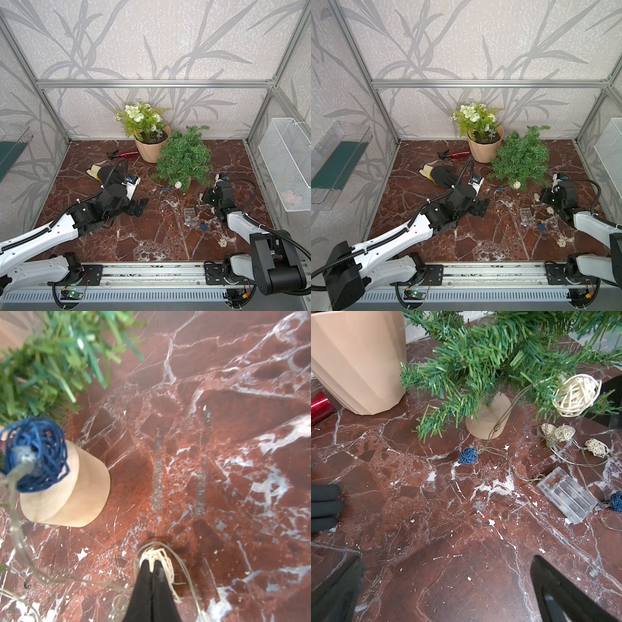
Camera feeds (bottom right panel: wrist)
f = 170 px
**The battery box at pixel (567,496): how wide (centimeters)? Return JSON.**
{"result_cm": 5.4}

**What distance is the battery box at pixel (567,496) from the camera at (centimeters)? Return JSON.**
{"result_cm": 28.2}

